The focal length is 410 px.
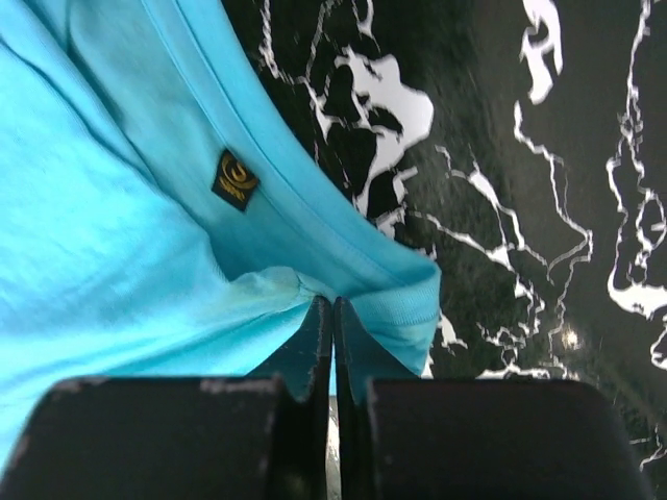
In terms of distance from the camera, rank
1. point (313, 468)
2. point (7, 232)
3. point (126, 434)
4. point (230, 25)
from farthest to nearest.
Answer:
point (7, 232)
point (230, 25)
point (313, 468)
point (126, 434)

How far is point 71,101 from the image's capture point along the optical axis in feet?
0.451

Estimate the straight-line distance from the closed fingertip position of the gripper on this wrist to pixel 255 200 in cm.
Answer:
4.9

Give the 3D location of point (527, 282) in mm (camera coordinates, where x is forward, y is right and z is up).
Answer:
(175, 82, -12)

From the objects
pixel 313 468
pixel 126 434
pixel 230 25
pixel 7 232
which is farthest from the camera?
pixel 7 232

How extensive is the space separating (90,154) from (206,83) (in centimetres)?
4.9

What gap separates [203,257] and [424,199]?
3.46 inches

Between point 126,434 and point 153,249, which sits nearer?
point 126,434

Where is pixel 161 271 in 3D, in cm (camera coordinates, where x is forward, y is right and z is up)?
(15.8, -6.8, -0.7)

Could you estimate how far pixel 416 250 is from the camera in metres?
0.168

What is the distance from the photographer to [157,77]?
137 mm

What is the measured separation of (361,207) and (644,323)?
0.142 m

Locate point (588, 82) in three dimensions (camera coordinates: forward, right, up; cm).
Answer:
(14.0, 8.7, 6.0)

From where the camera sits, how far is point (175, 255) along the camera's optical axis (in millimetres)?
156

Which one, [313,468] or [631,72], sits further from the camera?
[631,72]

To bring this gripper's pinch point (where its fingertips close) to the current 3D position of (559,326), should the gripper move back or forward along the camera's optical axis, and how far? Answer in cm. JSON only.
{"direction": "forward", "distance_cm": 3.6}

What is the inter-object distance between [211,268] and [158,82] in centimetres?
6.7

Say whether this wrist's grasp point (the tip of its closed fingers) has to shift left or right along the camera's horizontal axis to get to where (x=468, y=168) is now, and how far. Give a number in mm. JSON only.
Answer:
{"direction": "right", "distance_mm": 51}

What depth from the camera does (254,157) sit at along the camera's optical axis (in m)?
0.145

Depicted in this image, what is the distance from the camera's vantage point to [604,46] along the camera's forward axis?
135mm

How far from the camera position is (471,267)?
0.171 meters

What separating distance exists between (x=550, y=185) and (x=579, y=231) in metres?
0.025

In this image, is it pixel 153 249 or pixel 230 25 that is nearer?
pixel 230 25

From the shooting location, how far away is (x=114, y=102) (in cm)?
13.9

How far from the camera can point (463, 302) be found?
17.9cm

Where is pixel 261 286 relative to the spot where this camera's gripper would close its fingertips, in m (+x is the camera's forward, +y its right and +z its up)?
(0.005, -0.027, 0.007)

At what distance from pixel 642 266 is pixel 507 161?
0.261ft
